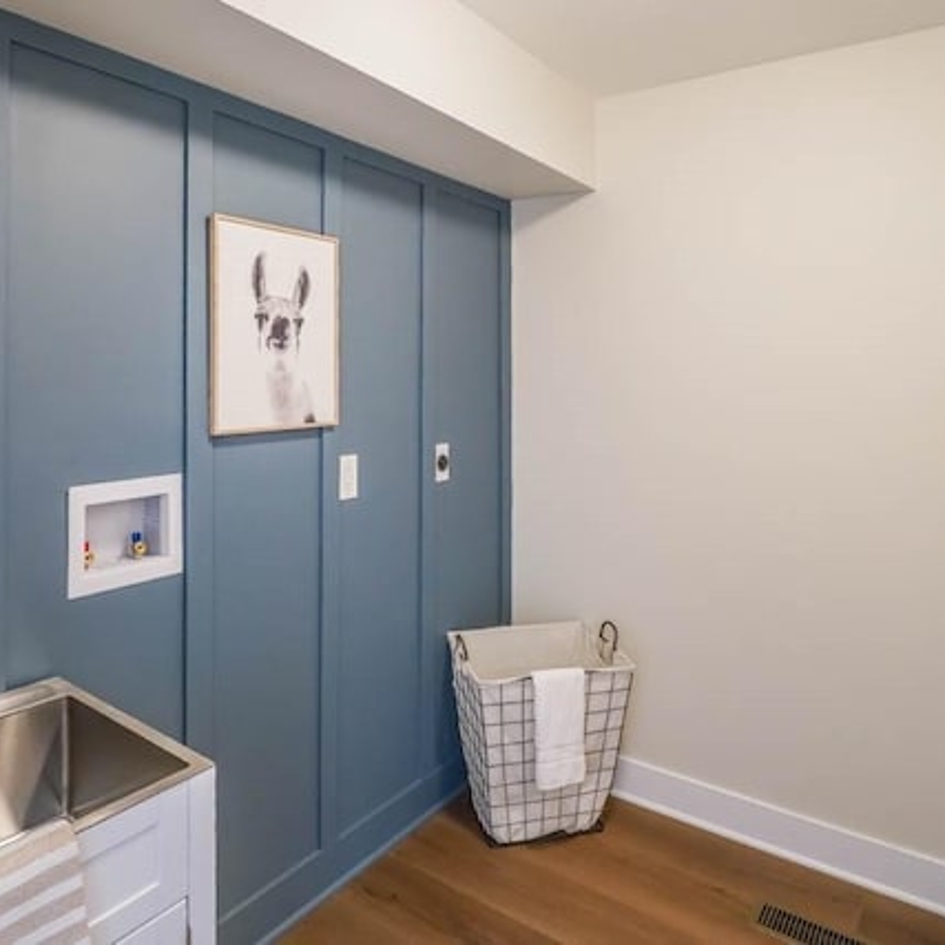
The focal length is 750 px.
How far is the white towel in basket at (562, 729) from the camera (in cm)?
225.0
